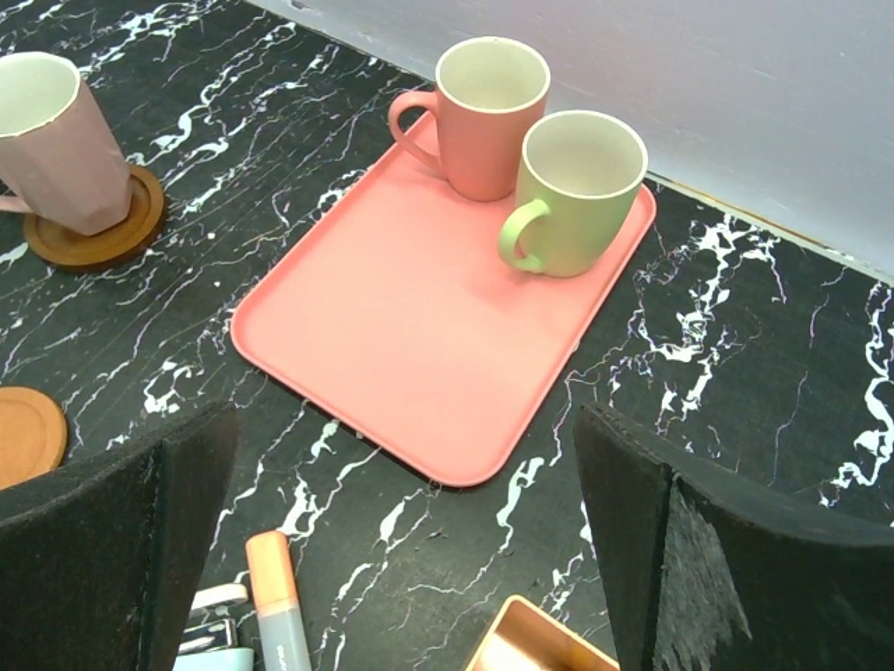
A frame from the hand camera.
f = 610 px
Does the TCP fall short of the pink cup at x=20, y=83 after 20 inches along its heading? no
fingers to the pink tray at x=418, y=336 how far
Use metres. about 0.293 metres
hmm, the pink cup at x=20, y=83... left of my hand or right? left
